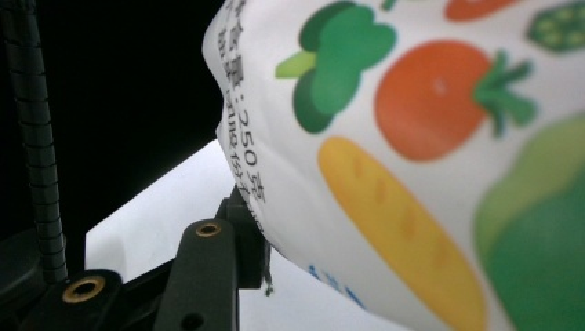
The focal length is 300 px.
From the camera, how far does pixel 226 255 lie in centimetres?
7.2

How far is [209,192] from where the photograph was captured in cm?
30.1

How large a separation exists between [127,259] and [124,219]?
71mm

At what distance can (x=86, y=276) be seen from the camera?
66mm

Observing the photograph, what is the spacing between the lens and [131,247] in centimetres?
28.6

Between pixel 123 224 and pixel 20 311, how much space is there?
112 millimetres

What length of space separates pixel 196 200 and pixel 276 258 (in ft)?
0.43

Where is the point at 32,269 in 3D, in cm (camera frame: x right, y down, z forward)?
(-19.8, 8.0, 22.8)

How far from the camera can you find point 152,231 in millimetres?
292

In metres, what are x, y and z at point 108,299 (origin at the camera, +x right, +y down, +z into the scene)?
(-0.038, 0.028, 0.061)

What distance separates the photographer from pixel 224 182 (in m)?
0.30

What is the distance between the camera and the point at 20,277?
0.22 meters

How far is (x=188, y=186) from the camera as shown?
32.6cm

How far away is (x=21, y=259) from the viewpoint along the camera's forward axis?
0.24 m

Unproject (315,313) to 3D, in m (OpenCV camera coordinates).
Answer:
(0.013, 0.082, 0.165)

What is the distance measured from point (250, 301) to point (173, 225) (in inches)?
5.23

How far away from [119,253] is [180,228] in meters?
0.07
